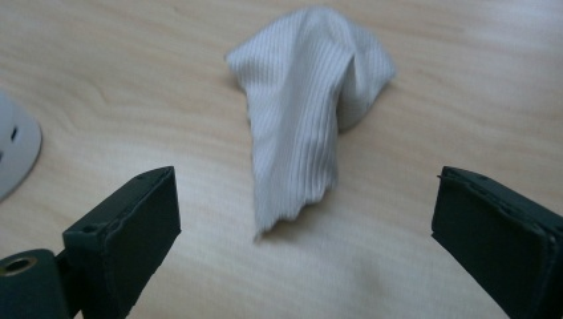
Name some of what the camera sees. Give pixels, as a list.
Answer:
- crumpled white ribbed cloth [312,113]

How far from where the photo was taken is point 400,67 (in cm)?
20.0

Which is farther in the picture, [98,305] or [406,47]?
[406,47]

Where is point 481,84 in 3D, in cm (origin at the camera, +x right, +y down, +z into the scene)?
(13.2, -4.9, 18.8)

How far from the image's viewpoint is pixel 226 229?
0.15 m

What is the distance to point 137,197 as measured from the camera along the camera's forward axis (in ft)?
0.24

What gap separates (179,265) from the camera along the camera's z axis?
13.8 cm

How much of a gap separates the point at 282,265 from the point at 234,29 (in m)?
0.18

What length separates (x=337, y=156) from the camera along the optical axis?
6.48 inches

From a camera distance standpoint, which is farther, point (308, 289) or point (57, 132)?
point (57, 132)

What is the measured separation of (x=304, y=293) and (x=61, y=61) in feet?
0.79

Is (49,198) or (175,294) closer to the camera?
(175,294)

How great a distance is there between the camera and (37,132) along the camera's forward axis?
0.18 m

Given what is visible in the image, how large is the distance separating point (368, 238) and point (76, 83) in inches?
8.67

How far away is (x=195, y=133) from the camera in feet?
0.58

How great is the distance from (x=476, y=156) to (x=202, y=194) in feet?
0.50

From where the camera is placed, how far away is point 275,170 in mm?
155

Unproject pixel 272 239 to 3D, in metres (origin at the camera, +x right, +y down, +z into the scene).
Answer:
(-0.004, 0.040, 0.142)
